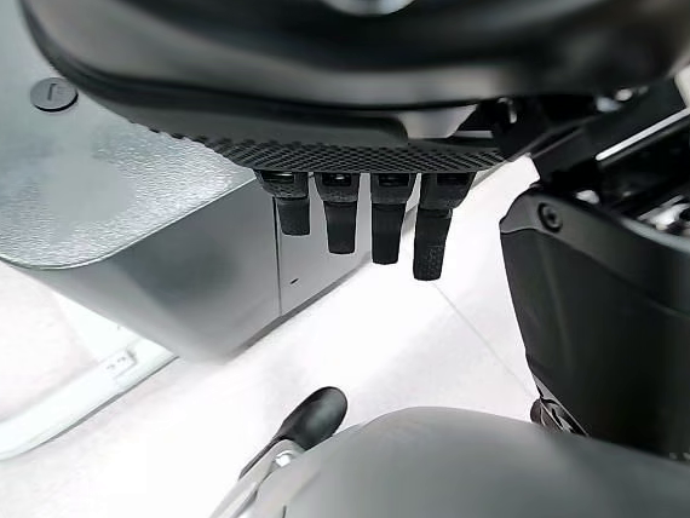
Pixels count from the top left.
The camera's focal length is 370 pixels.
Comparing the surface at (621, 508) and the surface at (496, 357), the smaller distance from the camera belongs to the surface at (621, 508).
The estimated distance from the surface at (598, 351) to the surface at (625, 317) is 1.1 cm.
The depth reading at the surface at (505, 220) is 7.2 cm.
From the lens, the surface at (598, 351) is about 6.3 cm away.
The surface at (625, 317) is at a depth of 5.5 cm.
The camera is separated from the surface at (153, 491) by 49.4 cm.
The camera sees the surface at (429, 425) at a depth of 10.5 cm.
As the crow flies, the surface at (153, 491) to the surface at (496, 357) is 55.5 cm.
